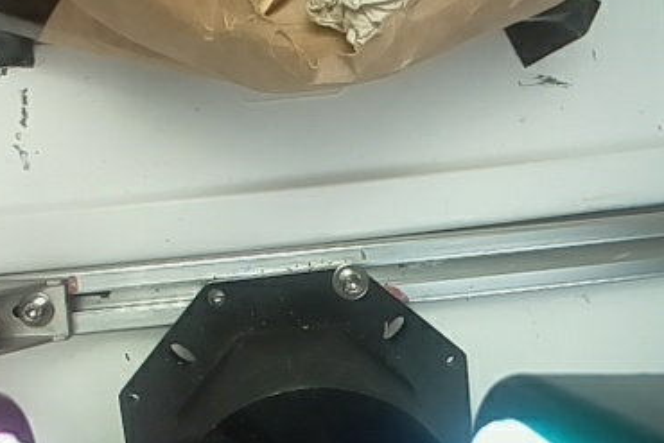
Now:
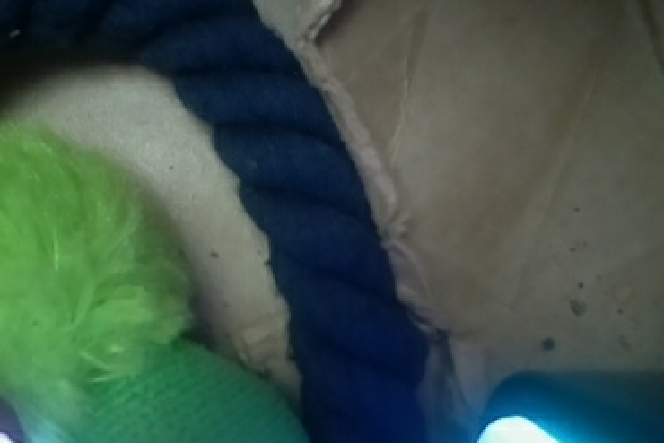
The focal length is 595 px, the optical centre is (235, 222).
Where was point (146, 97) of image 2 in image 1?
out of view
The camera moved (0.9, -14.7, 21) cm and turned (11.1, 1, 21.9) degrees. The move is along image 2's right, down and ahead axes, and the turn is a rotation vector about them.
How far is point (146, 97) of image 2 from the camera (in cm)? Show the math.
Match in image 1: out of view, so can't triangulate
Depth: about 9.3 cm
